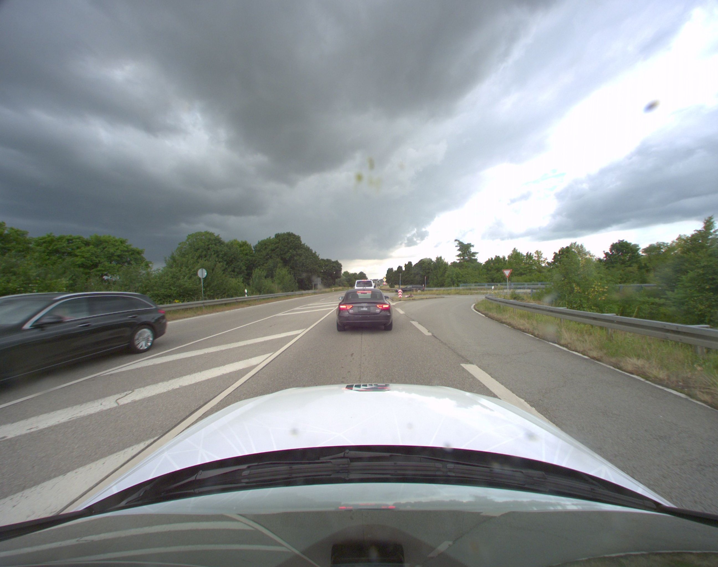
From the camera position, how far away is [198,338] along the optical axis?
8.04 meters

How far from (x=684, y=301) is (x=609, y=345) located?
11.2m

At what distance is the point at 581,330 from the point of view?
7.63 m

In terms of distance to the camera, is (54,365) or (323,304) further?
(323,304)

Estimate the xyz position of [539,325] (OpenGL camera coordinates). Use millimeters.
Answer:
(5473, -1332, -8369)

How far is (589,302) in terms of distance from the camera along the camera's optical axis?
53.4 feet

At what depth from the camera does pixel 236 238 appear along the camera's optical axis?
55.5 m

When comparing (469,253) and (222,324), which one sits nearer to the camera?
(222,324)

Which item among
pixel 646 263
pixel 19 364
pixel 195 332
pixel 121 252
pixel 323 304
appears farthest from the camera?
pixel 646 263

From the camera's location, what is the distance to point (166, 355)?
20.1ft

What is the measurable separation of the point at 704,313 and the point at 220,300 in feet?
79.8

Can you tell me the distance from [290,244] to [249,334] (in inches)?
1735

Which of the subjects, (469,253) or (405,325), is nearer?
(405,325)

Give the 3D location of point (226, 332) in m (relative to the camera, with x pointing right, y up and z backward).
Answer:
(-4.54, -1.67, -8.90)

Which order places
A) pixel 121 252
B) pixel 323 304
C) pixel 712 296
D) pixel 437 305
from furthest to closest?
pixel 121 252, pixel 323 304, pixel 437 305, pixel 712 296

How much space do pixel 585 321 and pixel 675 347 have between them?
82.0 inches

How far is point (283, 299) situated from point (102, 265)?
23.5 meters

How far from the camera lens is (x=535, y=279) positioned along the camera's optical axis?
47.7 m

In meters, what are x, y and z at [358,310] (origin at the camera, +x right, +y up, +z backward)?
(-0.17, -0.84, -8.05)

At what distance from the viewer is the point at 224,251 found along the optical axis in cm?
4238

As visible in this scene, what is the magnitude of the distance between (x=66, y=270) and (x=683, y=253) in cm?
4584

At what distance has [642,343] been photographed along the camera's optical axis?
608 cm

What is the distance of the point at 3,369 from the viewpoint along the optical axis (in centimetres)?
403
